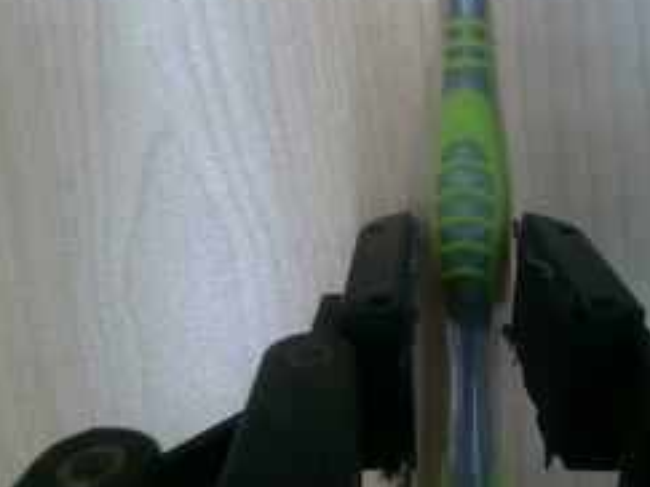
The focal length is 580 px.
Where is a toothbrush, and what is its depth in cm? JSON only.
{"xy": [469, 202], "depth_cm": 8.7}
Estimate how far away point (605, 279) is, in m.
0.077
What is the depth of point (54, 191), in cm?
11.0
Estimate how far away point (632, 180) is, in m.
0.113
